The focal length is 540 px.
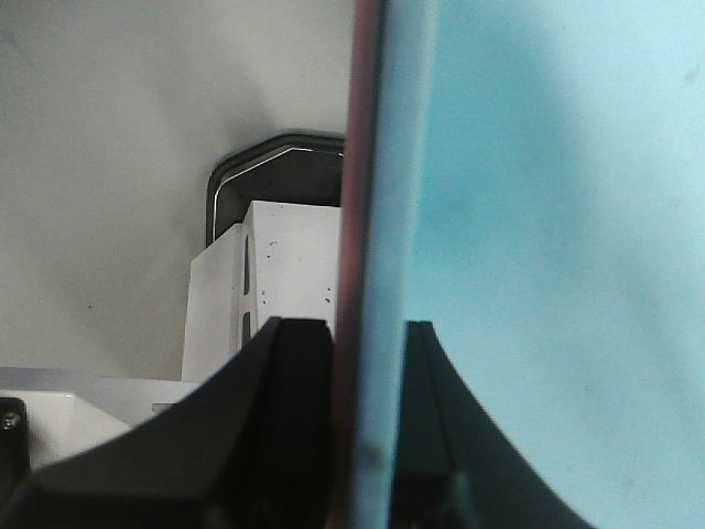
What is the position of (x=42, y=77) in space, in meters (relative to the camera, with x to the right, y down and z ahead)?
(-0.535, -0.292, 0.988)

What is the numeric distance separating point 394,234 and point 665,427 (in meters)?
0.180

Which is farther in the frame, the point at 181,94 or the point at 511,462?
the point at 181,94

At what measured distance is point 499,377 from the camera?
192mm

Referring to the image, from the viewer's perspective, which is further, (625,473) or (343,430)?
(625,473)

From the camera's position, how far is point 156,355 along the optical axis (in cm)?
102.9

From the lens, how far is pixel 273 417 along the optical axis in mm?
87

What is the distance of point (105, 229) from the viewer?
0.863 m

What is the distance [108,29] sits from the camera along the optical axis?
1.001 metres

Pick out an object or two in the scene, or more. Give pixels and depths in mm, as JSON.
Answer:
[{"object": "white perforated bracket", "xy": [292, 277], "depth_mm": 807}, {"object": "blue box", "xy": [551, 220], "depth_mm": 183}]

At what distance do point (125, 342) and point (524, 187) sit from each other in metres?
0.958

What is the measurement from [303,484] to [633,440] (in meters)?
0.176

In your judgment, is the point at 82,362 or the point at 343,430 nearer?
the point at 343,430

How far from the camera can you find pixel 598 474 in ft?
0.672

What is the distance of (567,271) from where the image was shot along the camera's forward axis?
187 millimetres

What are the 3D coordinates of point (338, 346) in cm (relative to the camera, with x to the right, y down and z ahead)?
(0.0, 1.8, 9.2)

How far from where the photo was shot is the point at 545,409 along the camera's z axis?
0.196 m

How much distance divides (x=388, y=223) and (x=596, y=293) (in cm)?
13.2
